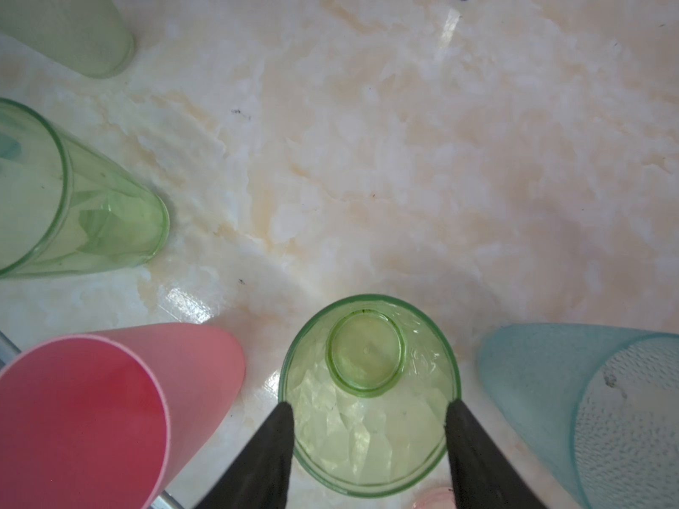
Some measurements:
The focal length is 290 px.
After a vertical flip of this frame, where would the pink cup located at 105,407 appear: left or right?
left
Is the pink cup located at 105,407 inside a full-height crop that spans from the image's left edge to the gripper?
yes
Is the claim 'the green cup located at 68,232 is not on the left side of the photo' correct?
no
